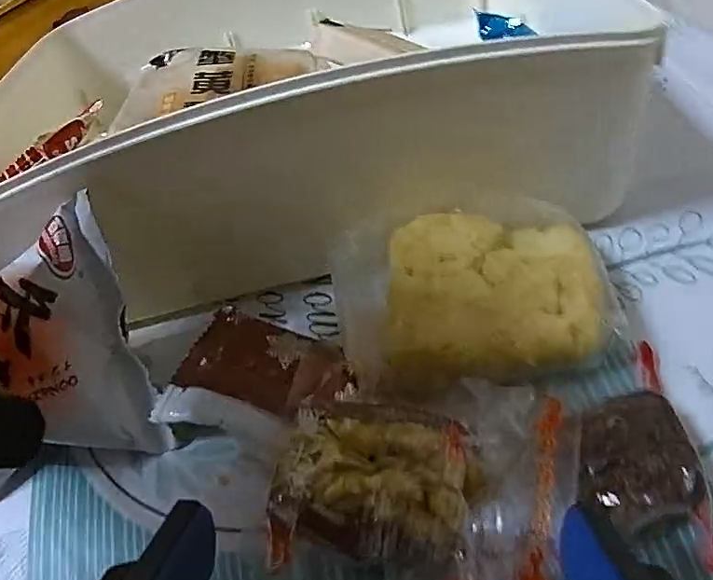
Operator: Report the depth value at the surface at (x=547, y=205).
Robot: 19.3 cm.
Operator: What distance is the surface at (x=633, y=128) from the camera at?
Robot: 17.9 cm.
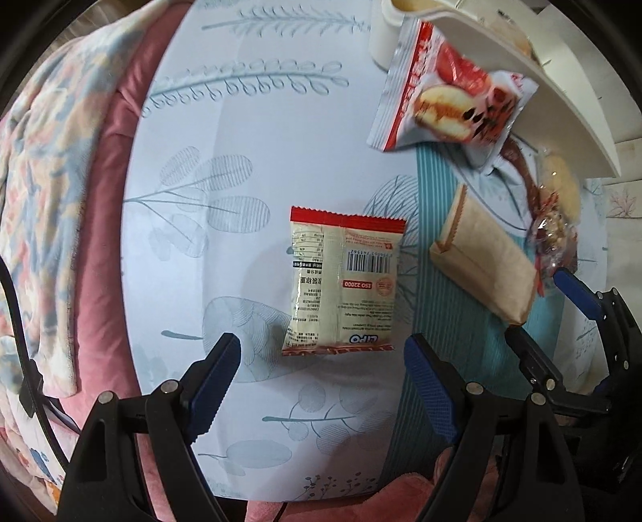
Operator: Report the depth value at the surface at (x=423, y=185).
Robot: 15.0 cm.
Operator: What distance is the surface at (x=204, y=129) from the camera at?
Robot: 13.2 cm.
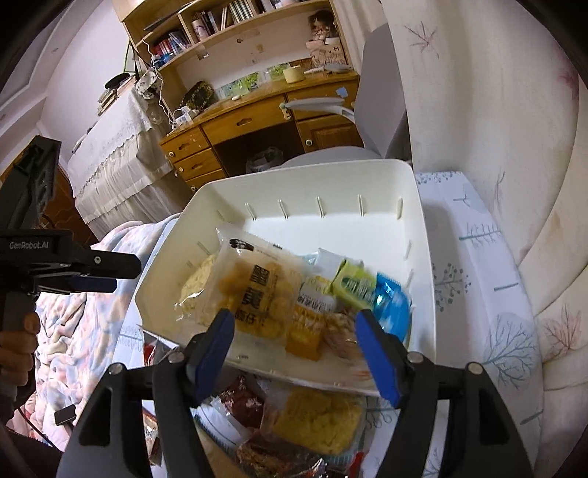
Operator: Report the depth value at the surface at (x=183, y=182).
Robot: 137.0 cm.
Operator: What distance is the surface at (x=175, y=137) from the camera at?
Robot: 103.5 cm.
